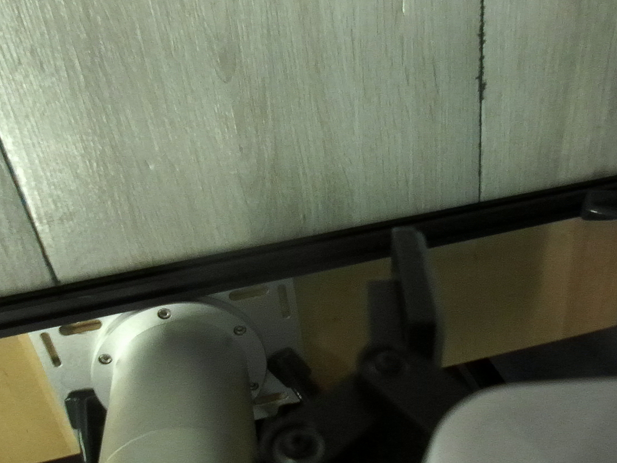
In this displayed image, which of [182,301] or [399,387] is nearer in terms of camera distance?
[399,387]

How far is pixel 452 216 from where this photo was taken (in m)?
0.417

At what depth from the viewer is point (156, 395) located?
35.0cm

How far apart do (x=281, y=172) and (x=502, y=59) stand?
16.4cm

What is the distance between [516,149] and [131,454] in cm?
31.8

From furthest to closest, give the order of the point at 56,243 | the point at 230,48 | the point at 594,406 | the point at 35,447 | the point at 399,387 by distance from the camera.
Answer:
the point at 35,447 > the point at 56,243 > the point at 230,48 > the point at 399,387 > the point at 594,406

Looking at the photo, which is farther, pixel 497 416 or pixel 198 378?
pixel 198 378

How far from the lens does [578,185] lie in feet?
1.418

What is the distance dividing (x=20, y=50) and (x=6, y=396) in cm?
24.8

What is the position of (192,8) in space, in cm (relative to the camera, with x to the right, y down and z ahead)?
(-6.5, -12.6, 33.8)

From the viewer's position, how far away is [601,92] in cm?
40.1

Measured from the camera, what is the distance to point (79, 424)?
43.3 centimetres

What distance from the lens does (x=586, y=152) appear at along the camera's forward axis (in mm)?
422

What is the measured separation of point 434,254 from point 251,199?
147mm

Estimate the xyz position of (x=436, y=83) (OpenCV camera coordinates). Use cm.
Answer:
(8.5, -9.7, 37.9)

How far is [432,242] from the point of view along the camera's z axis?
413mm

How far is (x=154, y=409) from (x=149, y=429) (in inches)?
0.58

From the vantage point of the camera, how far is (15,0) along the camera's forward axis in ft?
1.062

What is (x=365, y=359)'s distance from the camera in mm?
107

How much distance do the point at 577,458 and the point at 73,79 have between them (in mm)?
342

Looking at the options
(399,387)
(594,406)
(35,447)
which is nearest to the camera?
(594,406)

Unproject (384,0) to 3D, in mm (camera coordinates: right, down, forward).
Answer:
(46, -139, 351)

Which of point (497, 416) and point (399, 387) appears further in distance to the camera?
point (399, 387)
